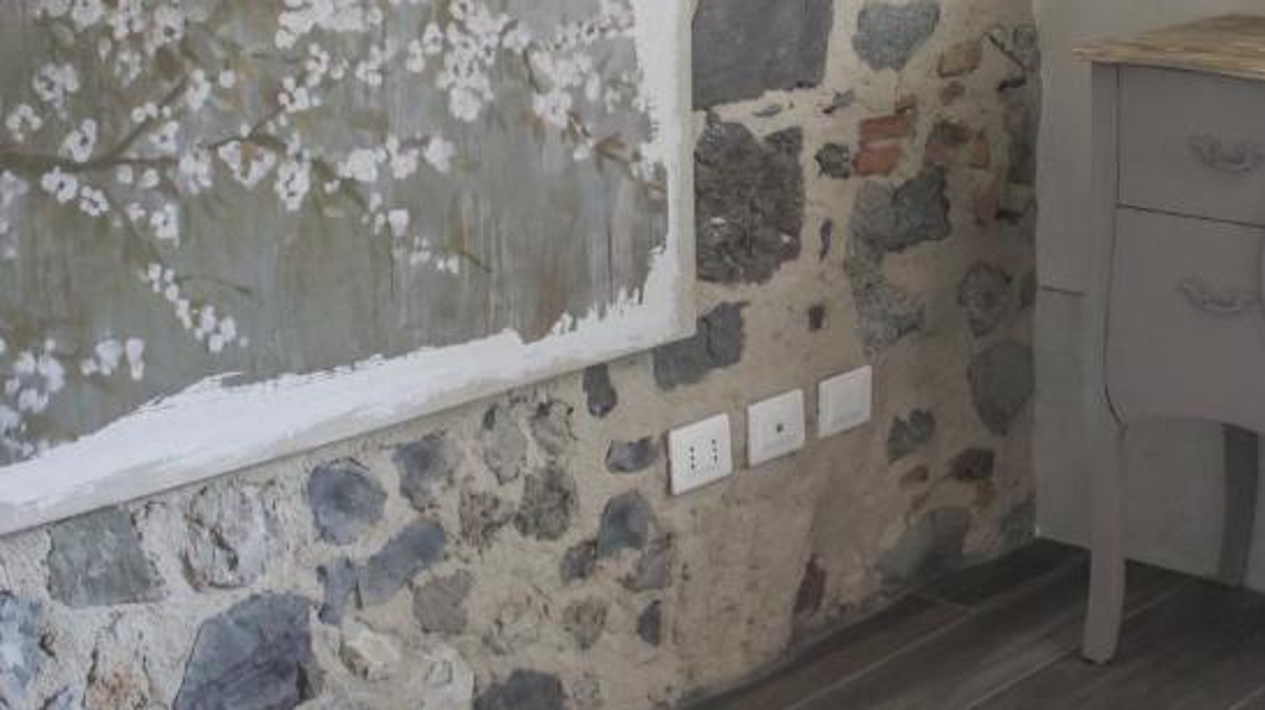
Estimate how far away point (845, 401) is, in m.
3.434
